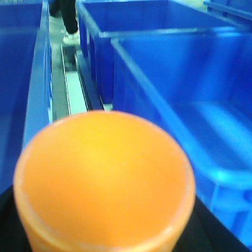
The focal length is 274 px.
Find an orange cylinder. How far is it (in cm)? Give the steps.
Pixel: (104, 178)
Opposite edges: (13, 188), (194, 188)
Size in pixels = 194 - 13 = 181 px
Real size ~ 4.9 cm
Depth = focal length * real size / size in pixels = 274 * 4.9 / 181 = 7.4 cm
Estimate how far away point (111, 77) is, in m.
0.611
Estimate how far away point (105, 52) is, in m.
0.581
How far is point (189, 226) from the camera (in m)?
0.080
